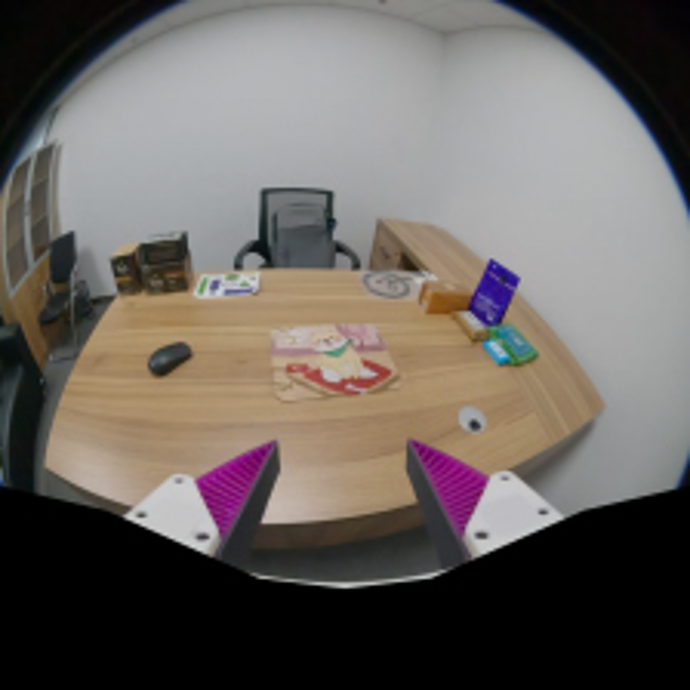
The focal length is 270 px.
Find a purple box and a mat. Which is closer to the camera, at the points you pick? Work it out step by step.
Purple box: at (494, 294), depth ≈ 72.9 cm
Mat: at (331, 365), depth ≈ 55.9 cm
Comparison: 55.9 < 72.9
Answer: mat
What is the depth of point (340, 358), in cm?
57.5
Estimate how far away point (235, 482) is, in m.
0.11
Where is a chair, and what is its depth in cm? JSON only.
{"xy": [297, 226], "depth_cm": 129.3}
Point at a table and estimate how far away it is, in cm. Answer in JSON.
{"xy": [186, 432], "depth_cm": 38.5}
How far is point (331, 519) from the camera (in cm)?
33.0
